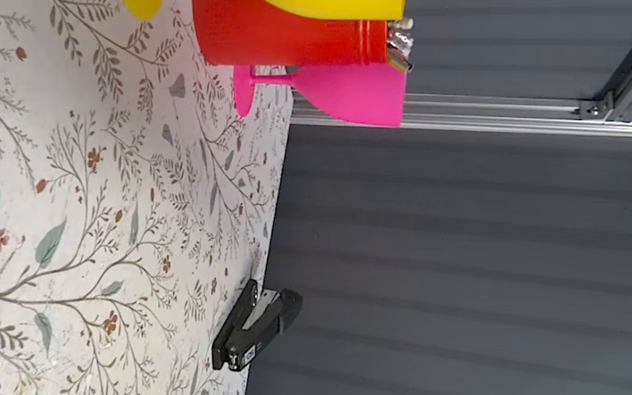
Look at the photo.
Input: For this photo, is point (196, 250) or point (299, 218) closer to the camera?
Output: point (196, 250)
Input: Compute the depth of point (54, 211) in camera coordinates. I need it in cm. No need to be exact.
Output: approx. 27 cm
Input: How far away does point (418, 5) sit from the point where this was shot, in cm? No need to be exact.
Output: approx. 71 cm
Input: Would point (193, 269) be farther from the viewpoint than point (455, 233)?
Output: nope
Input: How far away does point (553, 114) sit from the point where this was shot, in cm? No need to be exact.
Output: approx. 86 cm
